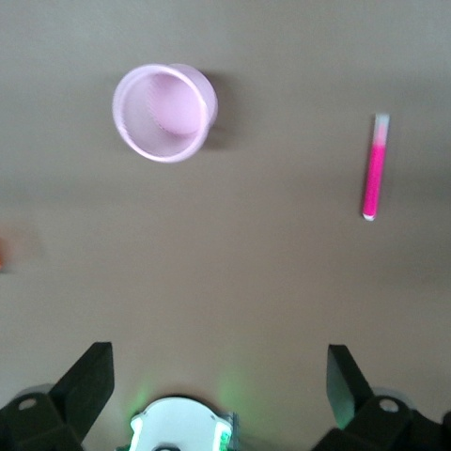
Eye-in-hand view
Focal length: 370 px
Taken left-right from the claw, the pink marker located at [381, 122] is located seven inches to the right.
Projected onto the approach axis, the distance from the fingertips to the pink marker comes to eleven inches.
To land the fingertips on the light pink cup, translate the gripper three inches to the left, seven inches up and eleven inches forward.
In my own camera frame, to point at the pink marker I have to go up.
